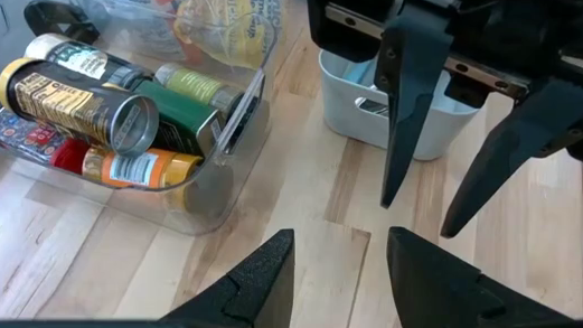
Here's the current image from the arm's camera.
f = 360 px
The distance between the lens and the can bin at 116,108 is 26.1 cm.
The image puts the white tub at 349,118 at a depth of 32.6 cm.
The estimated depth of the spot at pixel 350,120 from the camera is 32.8 cm.
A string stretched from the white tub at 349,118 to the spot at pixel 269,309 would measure 27.3 cm.
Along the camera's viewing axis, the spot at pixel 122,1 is 36.9 cm out.
